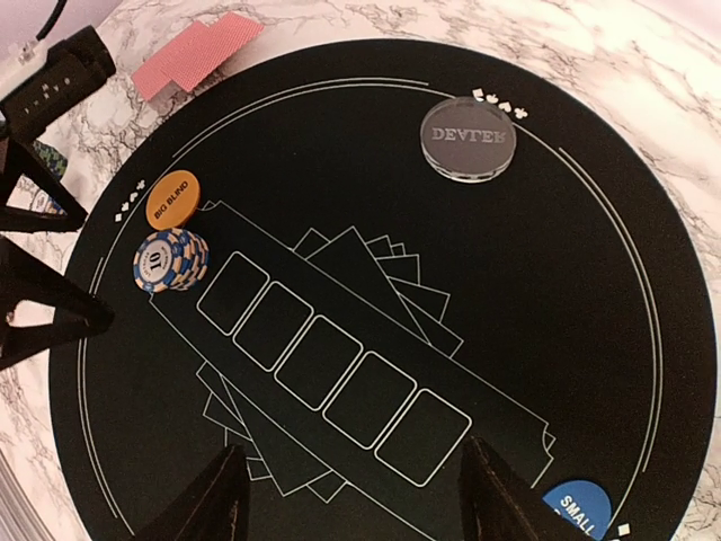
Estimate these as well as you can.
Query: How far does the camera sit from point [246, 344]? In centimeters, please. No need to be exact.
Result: around 22 centimeters
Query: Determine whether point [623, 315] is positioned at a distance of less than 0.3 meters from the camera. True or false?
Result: true
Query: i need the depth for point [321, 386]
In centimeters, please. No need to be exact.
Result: around 21 centimeters
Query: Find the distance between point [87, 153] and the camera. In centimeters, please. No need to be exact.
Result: around 32 centimeters
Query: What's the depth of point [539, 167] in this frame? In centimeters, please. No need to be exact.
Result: around 22 centimeters
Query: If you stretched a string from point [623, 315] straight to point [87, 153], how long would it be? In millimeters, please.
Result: around 463 millimeters
